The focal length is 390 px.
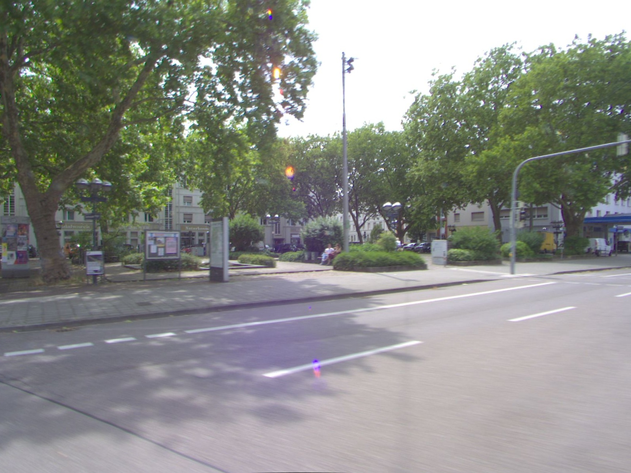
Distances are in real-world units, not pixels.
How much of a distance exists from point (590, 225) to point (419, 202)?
34880mm

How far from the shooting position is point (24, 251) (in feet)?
57.3

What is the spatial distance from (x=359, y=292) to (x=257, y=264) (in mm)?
11832

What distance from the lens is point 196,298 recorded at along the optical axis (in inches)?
427

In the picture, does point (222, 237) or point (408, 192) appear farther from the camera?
point (408, 192)

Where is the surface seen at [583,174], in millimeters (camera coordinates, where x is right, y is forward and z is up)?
(21287, 31969, 4711)

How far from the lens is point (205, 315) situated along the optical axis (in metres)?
9.13

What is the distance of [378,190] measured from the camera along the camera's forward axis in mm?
53328

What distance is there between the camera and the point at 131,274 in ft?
57.8

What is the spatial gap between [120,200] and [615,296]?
86.3 ft

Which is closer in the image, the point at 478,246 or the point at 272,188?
the point at 478,246

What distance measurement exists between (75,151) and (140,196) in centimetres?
512

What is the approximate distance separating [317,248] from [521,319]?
2060 cm

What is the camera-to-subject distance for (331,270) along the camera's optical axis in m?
21.6

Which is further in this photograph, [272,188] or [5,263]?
[272,188]

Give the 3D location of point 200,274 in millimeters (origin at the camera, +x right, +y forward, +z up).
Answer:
(-5350, 17711, -1714)

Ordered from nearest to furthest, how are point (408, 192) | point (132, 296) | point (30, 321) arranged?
point (30, 321) < point (132, 296) < point (408, 192)

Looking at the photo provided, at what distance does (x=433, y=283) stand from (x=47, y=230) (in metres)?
15.4

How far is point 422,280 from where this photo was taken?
1637 cm

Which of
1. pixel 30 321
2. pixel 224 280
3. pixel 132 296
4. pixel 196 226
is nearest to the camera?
pixel 30 321

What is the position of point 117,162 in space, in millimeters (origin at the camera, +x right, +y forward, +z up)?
(-11578, 22191, 4142)

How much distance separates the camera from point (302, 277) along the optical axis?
55.6ft

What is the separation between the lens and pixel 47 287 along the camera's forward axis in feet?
44.7
